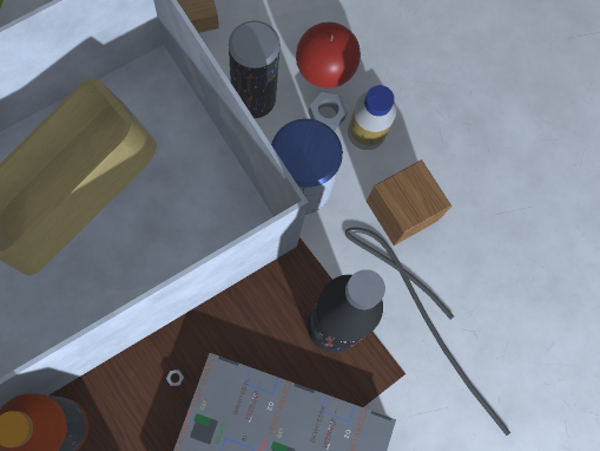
> Out of the bottle at (347, 311) and the surface at (134, 187), which is closer in?
the bottle at (347, 311)
> How far is the surface at (93, 315) away from the bottle at (347, 311) in millimeters?
approximately 314 millimetres
> What's farther from the viewpoint: the tray at (55, 171) or the surface at (53, 372)?
the tray at (55, 171)
